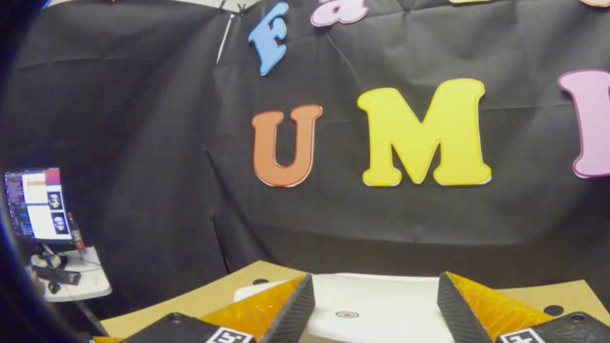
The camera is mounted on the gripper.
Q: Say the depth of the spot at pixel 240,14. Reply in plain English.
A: I'd say 117.7 cm.
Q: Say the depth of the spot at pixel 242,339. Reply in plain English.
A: I'd say 7.1 cm.
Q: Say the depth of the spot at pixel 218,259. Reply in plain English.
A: I'd say 117.6 cm.
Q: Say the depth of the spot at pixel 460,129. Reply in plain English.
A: I'd say 53.1 cm.
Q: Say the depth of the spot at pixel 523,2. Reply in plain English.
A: I'd say 35.4 cm.
